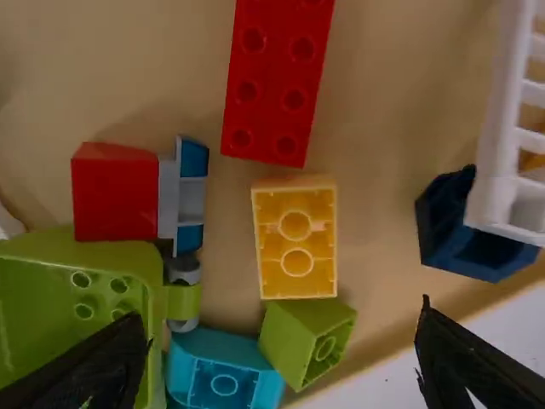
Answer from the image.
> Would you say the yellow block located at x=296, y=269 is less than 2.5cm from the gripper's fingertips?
No.
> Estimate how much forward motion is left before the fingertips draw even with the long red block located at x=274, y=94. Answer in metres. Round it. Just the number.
0.05
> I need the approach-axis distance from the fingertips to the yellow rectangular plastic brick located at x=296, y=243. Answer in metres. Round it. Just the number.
0.04
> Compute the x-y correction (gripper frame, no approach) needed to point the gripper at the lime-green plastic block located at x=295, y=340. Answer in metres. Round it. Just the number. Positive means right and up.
[0.01, -0.04]
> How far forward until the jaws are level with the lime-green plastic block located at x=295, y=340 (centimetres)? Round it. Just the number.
3
